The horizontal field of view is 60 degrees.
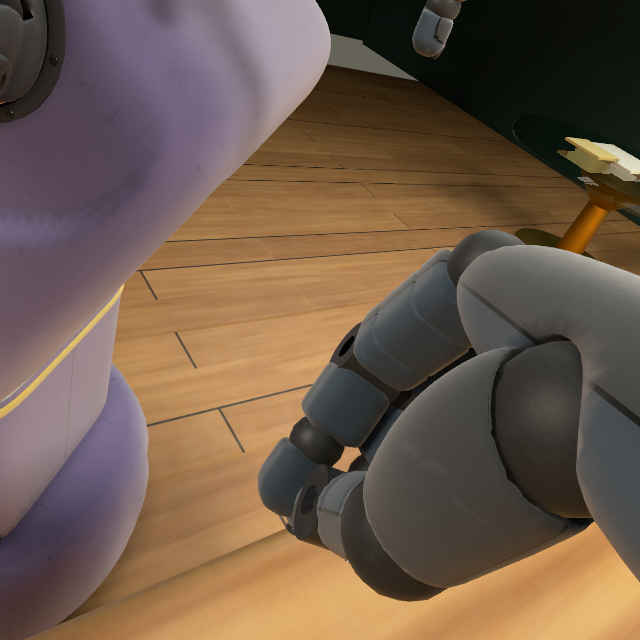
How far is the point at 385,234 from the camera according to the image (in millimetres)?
2216

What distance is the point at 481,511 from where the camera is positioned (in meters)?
0.07

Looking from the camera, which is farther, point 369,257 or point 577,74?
point 577,74

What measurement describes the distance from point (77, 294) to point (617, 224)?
3599 millimetres

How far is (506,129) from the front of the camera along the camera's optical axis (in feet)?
13.47

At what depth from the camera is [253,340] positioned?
1469 mm

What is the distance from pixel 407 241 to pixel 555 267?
2.19 metres

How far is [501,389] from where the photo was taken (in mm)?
73

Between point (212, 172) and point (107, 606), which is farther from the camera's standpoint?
point (212, 172)

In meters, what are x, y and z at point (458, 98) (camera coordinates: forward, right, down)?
(4.404, 1.100, -1.760)

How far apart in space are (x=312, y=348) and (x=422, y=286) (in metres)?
1.40

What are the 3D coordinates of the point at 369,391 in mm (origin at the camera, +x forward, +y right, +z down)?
(139, 12, 18)

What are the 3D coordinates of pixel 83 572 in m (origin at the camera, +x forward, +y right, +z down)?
(0.780, -0.333, 0.355)

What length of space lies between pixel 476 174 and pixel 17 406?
9.960 ft

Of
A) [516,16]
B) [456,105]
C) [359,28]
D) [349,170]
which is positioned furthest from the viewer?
[359,28]

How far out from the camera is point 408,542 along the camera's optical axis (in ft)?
0.28

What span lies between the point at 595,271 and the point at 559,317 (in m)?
0.01

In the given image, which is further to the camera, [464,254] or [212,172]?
[212,172]

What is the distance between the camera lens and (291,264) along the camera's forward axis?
5.966 feet

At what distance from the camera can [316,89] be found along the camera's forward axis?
350.1 cm

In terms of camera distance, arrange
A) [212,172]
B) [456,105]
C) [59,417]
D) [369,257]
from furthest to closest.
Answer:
1. [456,105]
2. [369,257]
3. [59,417]
4. [212,172]

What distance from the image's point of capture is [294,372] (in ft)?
4.67

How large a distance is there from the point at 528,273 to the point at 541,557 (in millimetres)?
232
